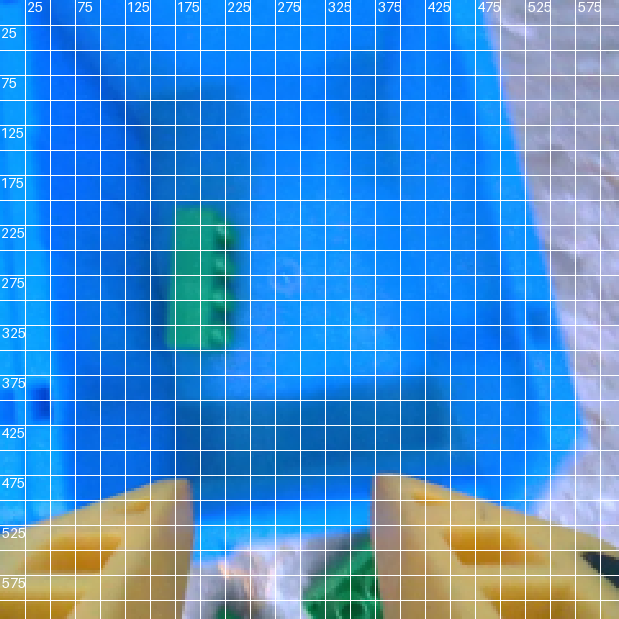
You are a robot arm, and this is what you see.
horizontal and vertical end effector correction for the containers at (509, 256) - 0.063 m to the right, then 0.027 m up.
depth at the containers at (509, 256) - 0.137 m.
